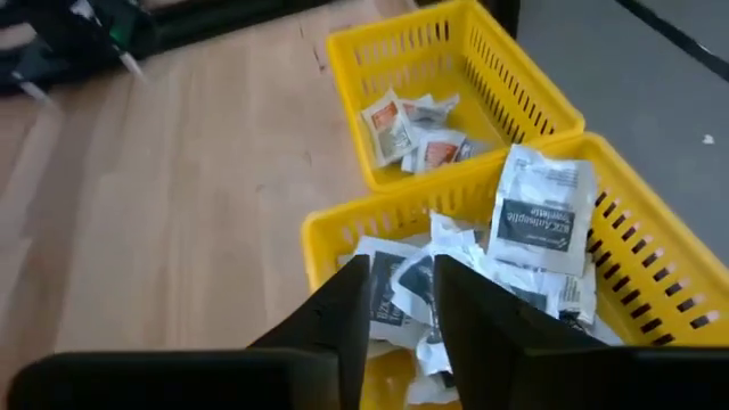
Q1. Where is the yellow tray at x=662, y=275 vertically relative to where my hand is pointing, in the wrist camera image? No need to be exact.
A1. 1 inch down.

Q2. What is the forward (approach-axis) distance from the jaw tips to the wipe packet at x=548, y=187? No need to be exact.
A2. 3 inches.

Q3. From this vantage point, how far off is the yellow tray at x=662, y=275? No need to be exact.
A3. 6 inches.

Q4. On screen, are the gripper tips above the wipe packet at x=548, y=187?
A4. No.

